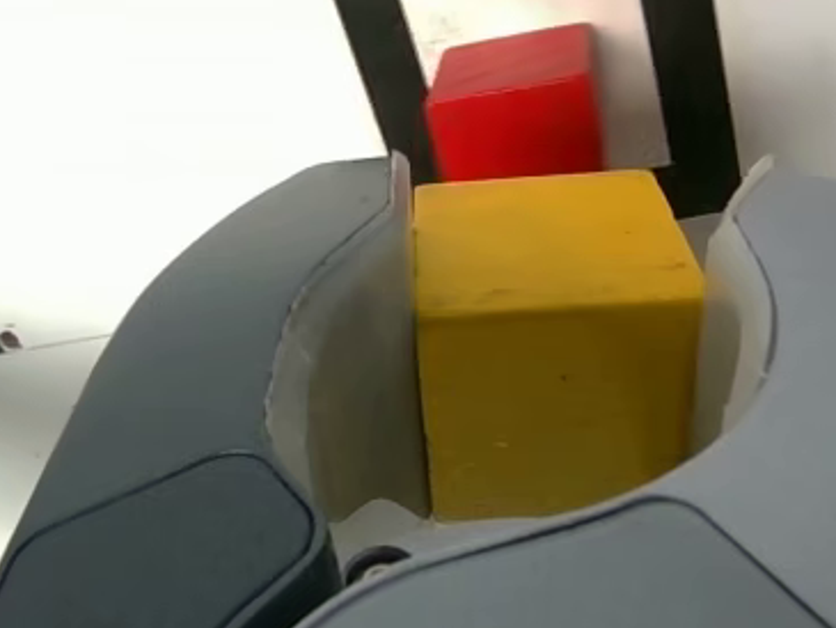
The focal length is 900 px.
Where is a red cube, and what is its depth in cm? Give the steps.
Location: (514, 101)
Edges: (426, 114), (595, 96)
Apparent span = sqrt((595 - 426)^2 + (114 - 96)^2) = 170 px
Actual span ≈ 4.0 cm
Distance = focal length * actual span / apparent span = 900 * 4.0 / 170 = 21.2 cm
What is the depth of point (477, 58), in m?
0.234
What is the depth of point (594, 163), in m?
0.214
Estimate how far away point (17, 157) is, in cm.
28.8
